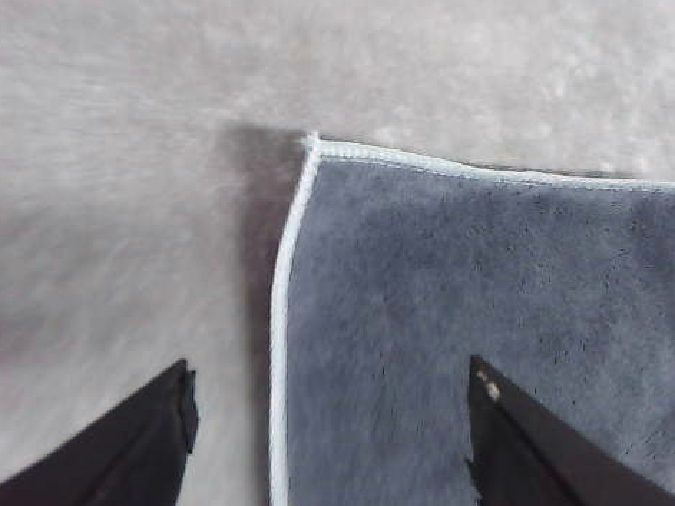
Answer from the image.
- Of the two, point (92, 191) and point (665, 433), which is closest to the camera?
= point (92, 191)
- Depth check: which is nearer the camera, point (669, 155) or point (280, 356)?
= point (280, 356)
- How far does the camera sit from point (389, 66) in metres? Just the number.
= 0.278
- Compute the depth of point (142, 105) in camera coordinates. I need it in metres. Just the number.
= 0.213
- How far would I have to move to get from point (65, 241) to point (280, 356) in a straight line in metres? Just the number.
= 0.077
- Distance of point (65, 241) from camera < 0.29m?
= Yes.
